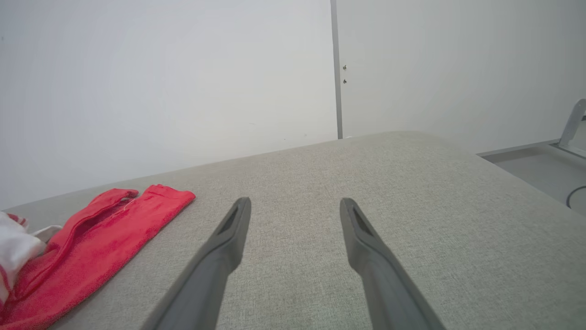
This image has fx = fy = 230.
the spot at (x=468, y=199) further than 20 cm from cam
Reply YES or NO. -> YES
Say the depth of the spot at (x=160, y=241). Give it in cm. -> 27.3 cm
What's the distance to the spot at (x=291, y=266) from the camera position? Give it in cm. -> 22.1 cm
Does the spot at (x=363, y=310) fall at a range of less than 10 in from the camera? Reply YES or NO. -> YES
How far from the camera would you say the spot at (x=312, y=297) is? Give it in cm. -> 19.4 cm
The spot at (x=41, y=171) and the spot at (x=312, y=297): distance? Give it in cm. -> 85.4 cm
